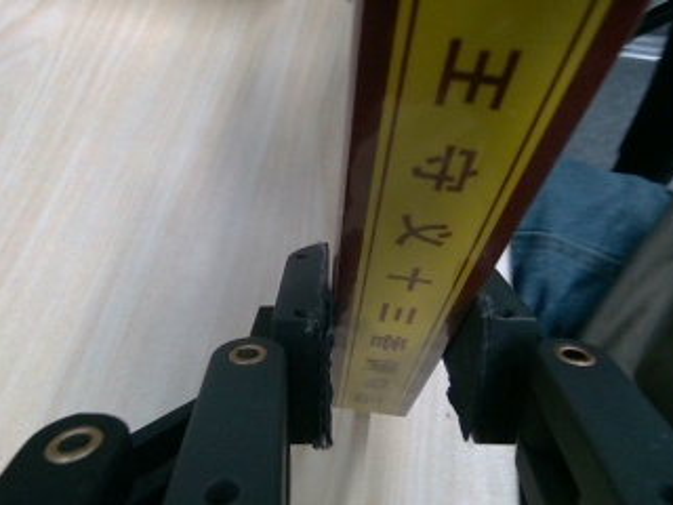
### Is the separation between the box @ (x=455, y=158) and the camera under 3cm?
no

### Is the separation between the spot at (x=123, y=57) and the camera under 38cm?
yes

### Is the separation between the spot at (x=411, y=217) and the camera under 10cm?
yes

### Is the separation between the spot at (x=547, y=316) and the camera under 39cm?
yes

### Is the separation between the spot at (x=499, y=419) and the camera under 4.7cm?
no

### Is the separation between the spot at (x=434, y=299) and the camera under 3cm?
no

